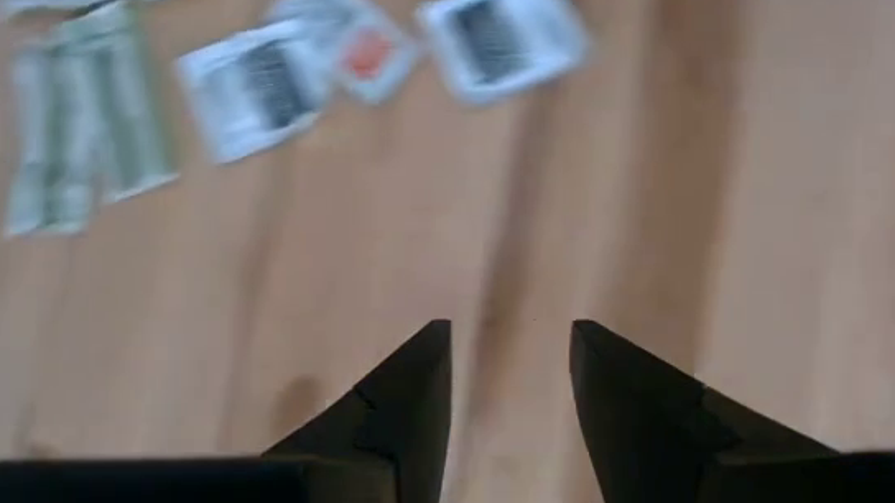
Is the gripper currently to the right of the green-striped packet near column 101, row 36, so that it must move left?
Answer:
Yep
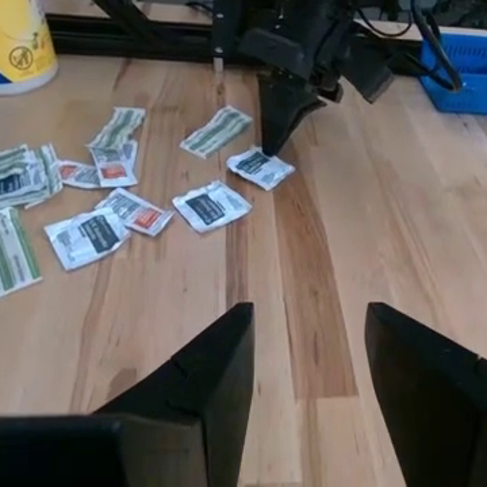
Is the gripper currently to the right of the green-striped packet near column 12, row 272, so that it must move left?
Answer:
Yep
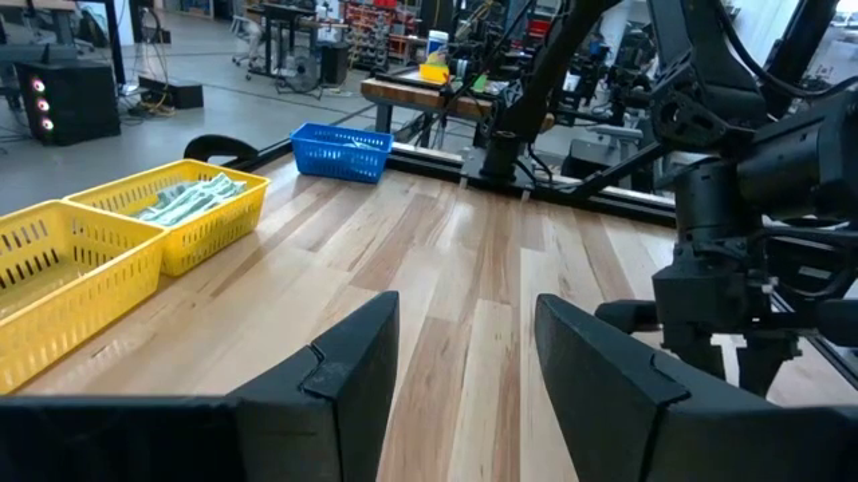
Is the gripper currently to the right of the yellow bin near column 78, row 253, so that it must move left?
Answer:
Yep
